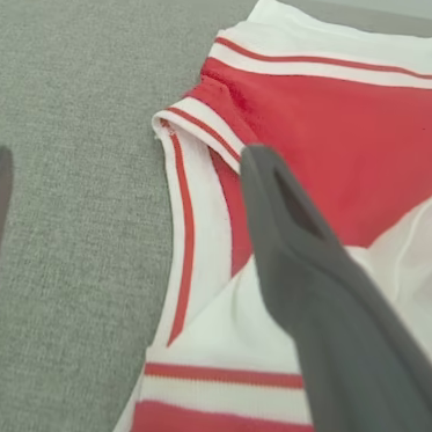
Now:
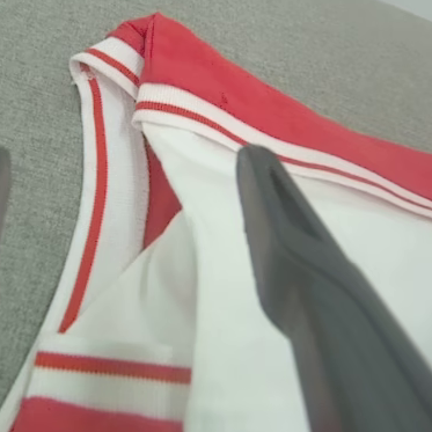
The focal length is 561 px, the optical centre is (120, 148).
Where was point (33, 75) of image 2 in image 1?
[130, 145]
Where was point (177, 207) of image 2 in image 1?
hidden
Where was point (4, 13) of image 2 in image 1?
[99, 97]
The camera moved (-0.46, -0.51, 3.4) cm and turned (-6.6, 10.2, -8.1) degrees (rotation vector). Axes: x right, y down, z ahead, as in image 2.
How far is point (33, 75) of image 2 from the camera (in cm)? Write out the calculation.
In image 1: (130, 145)
Lens distortion: small
With the camera's turn undone = (130, 145) rotated by (6.6, -10.2, 8.1) degrees = (34, 74)
Parallax in x = 34 − 33 = 1 px, too small to triangulate
Depth ≈ 21.7 cm
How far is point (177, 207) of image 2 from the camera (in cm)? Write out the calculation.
In image 1: hidden, so can't triangulate
Depth ≈ 17.7 cm
